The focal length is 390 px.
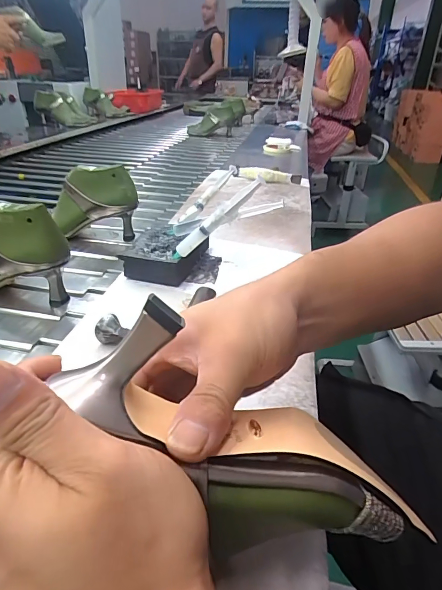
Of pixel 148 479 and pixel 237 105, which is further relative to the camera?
pixel 237 105

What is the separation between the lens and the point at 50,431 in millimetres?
137

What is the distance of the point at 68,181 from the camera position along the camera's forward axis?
2.294 ft

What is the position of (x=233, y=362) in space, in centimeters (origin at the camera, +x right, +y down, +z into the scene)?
(0.6, 3.5, 19.8)

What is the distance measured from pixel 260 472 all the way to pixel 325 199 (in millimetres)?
2508

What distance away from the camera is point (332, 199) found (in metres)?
2.507

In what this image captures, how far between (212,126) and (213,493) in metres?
1.932

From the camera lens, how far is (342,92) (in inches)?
85.62

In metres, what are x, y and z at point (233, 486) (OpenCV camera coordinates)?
(0.006, 0.088, 0.178)

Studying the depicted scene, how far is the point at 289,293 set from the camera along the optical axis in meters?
0.233

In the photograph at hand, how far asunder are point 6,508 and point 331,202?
2.578 meters

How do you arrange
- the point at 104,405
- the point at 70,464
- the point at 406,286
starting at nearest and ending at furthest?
1. the point at 70,464
2. the point at 104,405
3. the point at 406,286

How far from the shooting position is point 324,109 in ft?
7.664

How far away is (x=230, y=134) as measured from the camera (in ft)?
6.090

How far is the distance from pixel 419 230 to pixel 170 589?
306mm

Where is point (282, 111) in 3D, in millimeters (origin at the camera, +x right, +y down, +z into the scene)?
(424, -1262, 2665)

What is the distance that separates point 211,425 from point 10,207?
0.447 m

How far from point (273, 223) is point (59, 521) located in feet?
2.032

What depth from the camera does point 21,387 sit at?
140 millimetres

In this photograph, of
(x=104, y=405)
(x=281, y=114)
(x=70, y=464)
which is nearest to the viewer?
(x=70, y=464)

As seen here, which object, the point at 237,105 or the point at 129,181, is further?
the point at 237,105

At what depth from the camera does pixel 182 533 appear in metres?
0.139

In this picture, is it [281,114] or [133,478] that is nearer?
[133,478]
